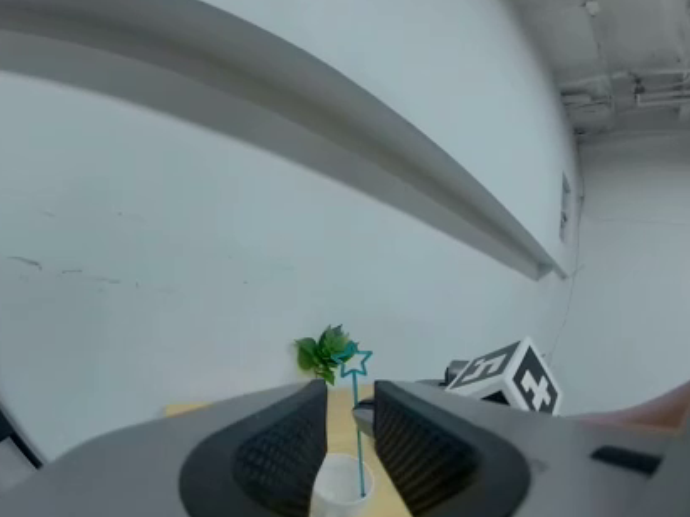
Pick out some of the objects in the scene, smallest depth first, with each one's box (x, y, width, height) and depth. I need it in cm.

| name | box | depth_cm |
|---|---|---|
| black and white marker cube | [447, 337, 115, 78] | 14.8 |
| green potted plant | [294, 326, 57, 58] | 62.8 |

